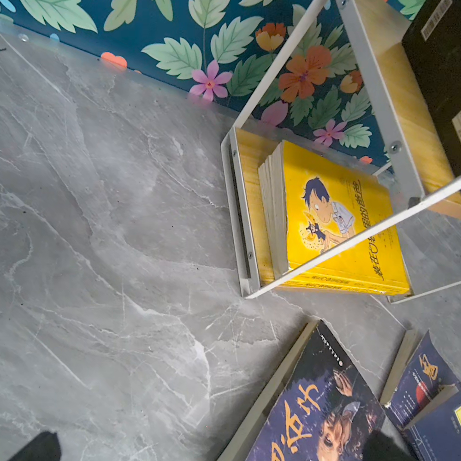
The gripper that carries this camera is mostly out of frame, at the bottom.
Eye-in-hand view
The yellow cartoon-boy book at <329, 218> is how far from the camera?
37.2 cm
